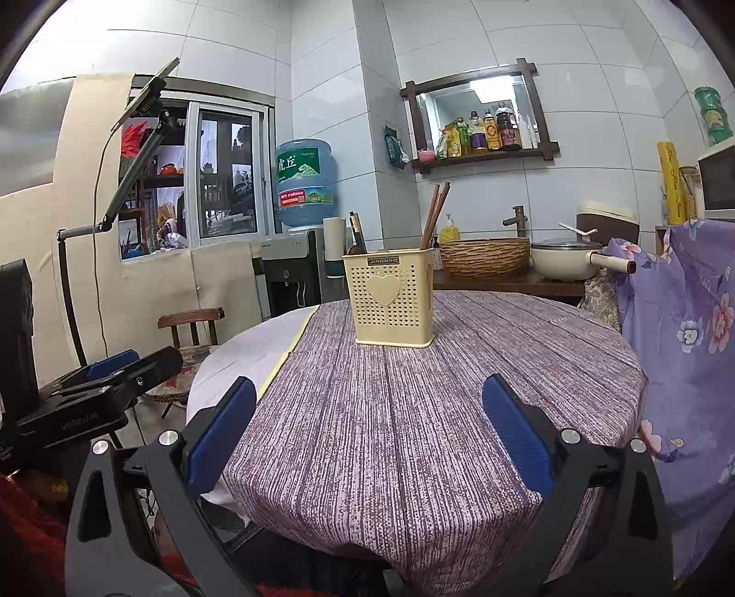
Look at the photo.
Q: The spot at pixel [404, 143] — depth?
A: approx. 132.6 centimetres
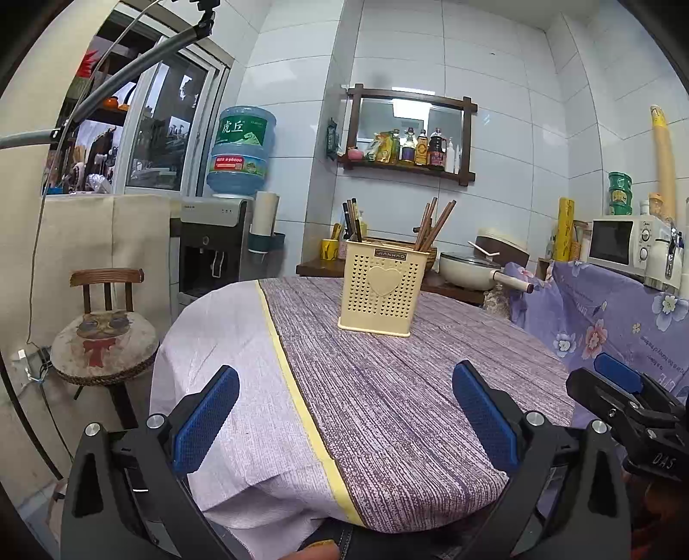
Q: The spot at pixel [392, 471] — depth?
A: approx. 17.1 centimetres
